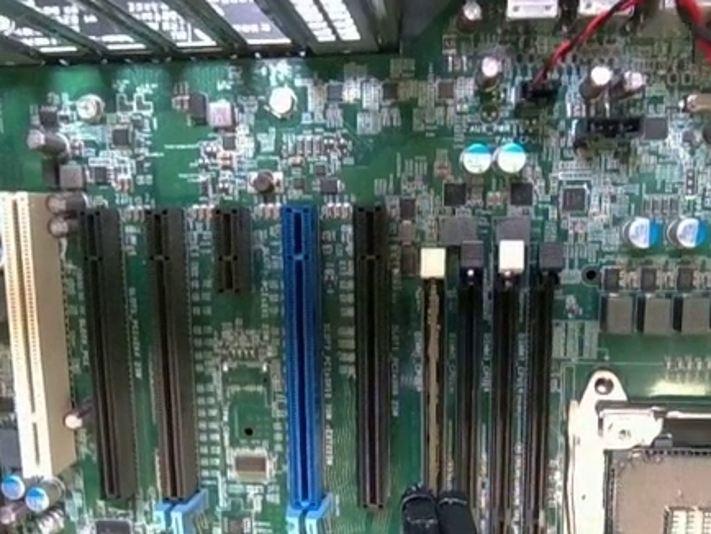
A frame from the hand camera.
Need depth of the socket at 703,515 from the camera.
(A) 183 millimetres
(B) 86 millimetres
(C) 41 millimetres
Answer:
(A) 183 millimetres
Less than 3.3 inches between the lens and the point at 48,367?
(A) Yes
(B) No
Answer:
(B) No
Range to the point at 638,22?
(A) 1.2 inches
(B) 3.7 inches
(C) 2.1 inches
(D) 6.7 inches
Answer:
(D) 6.7 inches
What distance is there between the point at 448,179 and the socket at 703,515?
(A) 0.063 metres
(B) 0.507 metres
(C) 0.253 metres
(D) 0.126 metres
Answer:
(D) 0.126 metres
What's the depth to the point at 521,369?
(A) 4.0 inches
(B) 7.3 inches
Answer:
(B) 7.3 inches
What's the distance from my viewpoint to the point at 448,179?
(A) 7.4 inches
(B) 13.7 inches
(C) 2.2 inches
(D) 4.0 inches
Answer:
(A) 7.4 inches
